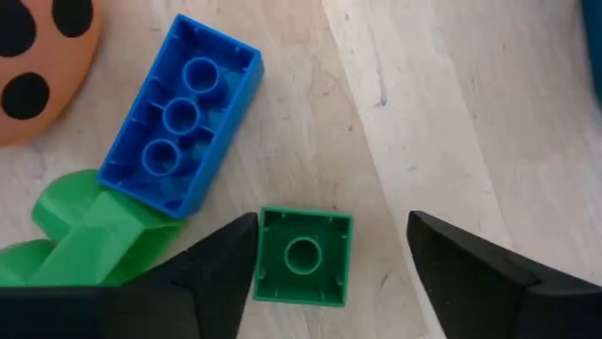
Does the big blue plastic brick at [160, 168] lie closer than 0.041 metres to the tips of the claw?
no
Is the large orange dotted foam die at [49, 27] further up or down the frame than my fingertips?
In the frame, the large orange dotted foam die at [49, 27] appears further up.
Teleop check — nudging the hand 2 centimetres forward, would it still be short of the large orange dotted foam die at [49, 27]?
no
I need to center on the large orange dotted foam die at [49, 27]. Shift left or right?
I'm going with left.
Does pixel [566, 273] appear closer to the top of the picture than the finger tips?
No.
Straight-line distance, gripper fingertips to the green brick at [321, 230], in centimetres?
About 0.7 centimetres.
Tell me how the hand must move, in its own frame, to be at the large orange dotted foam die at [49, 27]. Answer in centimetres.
Shift 9.2 centimetres to the left, 6.5 centimetres up and 1.0 centimetres forward.
